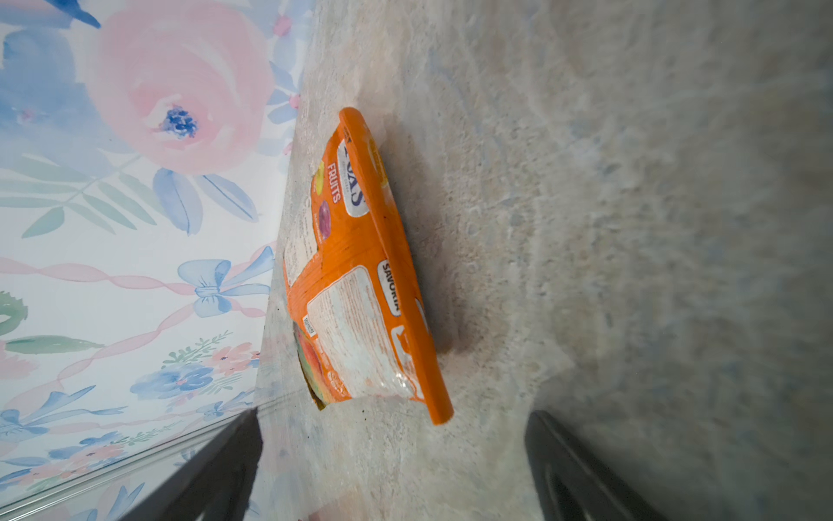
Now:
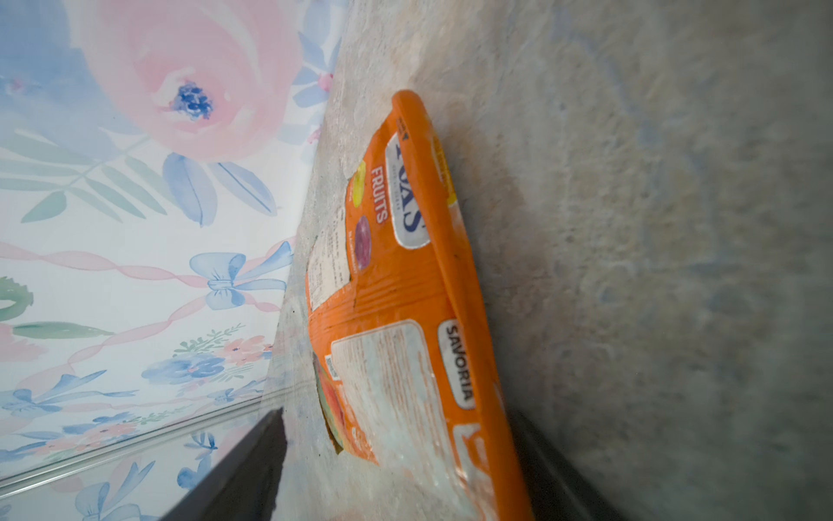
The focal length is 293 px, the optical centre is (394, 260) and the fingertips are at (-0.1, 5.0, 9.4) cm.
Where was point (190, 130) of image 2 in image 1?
[178, 147]
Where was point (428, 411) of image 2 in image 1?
[375, 324]
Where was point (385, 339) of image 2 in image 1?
[344, 284]
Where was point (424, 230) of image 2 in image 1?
[365, 203]
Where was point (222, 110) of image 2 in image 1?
[206, 128]
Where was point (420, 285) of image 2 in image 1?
[364, 240]
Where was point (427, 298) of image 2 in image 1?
[369, 248]
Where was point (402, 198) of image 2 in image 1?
[350, 183]
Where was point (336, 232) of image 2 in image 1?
[305, 216]
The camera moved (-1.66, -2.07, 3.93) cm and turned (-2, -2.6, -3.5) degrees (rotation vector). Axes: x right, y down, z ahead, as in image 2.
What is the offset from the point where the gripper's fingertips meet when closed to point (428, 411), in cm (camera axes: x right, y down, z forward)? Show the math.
In image 1: (375, 324)
Lens distortion: small
Corrected for the turn = (375, 324) rotated by (2, 2.6, 3.5) degrees = (385, 312)
Parallax in y = 312 − 411 = -99 px
Pixels from centre = 312 − 260 = 52 px
Depth = (focal length × move down − pixels from centre × move ahead) ÷ parallax = (293 × (-2.07) − 52 × 3.93) ÷ (-99) = (-606.51 − 204.36) ÷ (-99) = -810.87 ÷ (-99) = 8.2 cm
Right of the camera ≈ 1.0 cm
Down from the camera ≈ 3.9 cm
From the fingertips = (right, down, depth) − fingertips = (1.0, 3.9, 8.2) − (-0.1, 5.0, 9.4) = (1.1, -1.1, -1.2) cm
Would the fingertips close on that exact spot? maybe
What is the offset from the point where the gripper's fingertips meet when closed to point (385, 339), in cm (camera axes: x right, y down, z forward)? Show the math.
In image 1: (344, 284)
Lens distortion: small
Corrected for the turn = (344, 284) rotated by (2, 2.6, 3.5) degrees = (357, 271)
Parallax in y = 271 − 339 = -68 px
Pixels from centre = 271 − 260 = 11 px
Depth = (focal length × move down − pixels from centre × move ahead) ÷ parallax = (293 × (-2.07) − 11 × 3.93) ÷ (-68) = (-606.51 − 43.23) ÷ (-68) = -649.74 ÷ (-68) = 9.6 cm
Right of the camera ≈ -0.3 cm
Down from the camera ≈ 2.4 cm
From the fingertips = (right, down, depth) − fingertips = (-0.3, 2.4, 9.6) − (-0.1, 5.0, 9.4) = (-0.2, -2.6, 0.2) cm
Would the fingertips close on that exact spot? no
